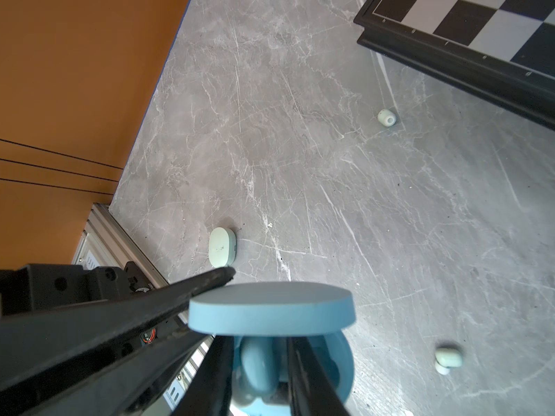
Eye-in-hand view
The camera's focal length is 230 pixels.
Operator: Between the light blue charging case near (x=337, y=367) and the mint green case near (x=221, y=246), what's closest to the camera?
Robot: the light blue charging case
Operator: How far is the point at (x=27, y=74) from me, looking through this camera (centimetres)? A rough figure will do.
Robot: The point at (x=27, y=74) sits about 37 cm away.
Operator: please estimate depth for the light blue earbud near (x=256, y=363)
[centimetres] A rough figure will do.
Robot: Close to 8 cm.
Operator: Give the depth of the point at (x=364, y=70) relative to the camera. [centimetres] A rough figure will do.
Robot: The depth is 31 cm.
Operator: Which is the far one, the point at (x=83, y=238) or the point at (x=349, y=210)?
Robot: The point at (x=83, y=238) lies farther out.
Operator: nearer the camera? the point at (x=24, y=254) or the point at (x=248, y=188)
Robot: The point at (x=248, y=188), it seems.
